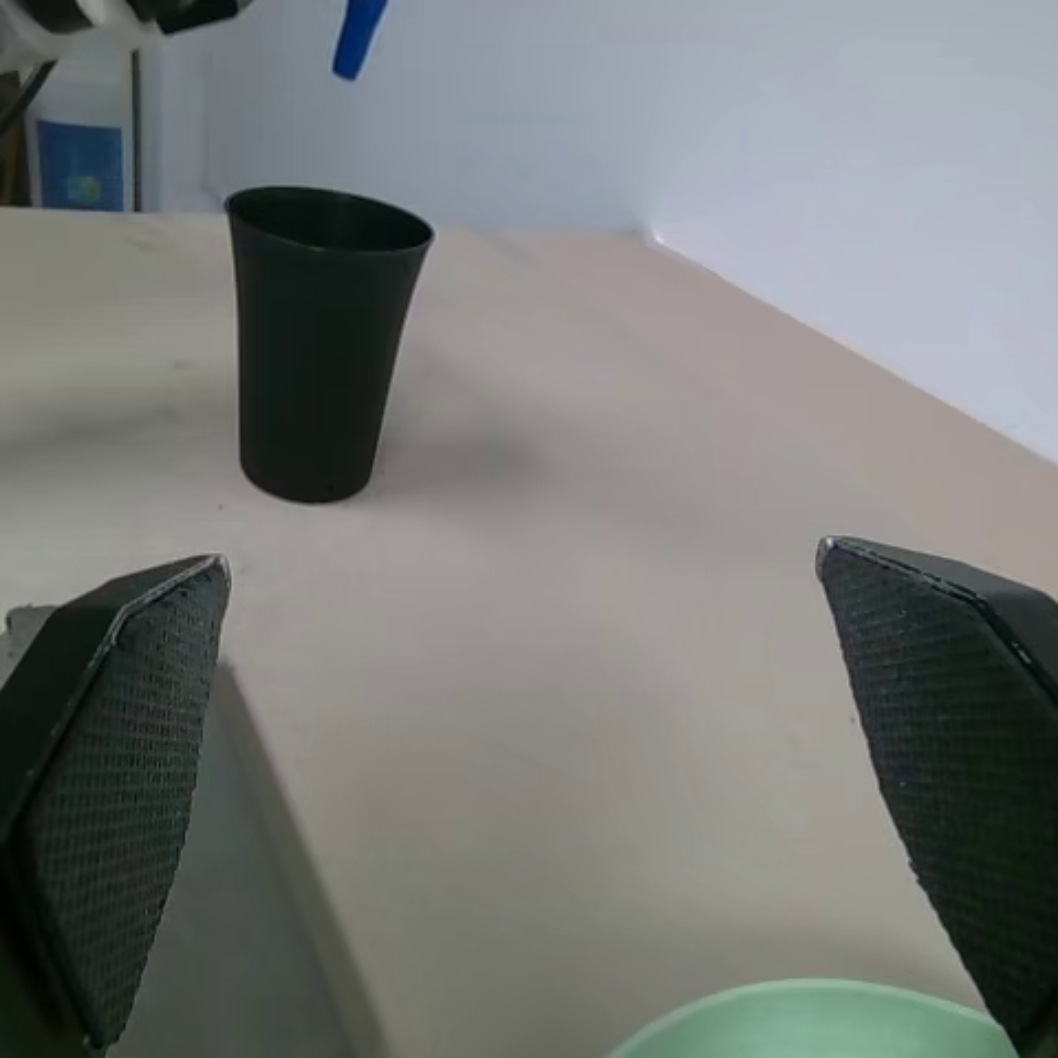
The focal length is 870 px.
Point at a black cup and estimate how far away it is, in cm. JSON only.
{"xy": [325, 342], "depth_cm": 30.9}
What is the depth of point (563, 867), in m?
0.235
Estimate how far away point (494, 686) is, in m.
0.286
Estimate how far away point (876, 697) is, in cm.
8.9
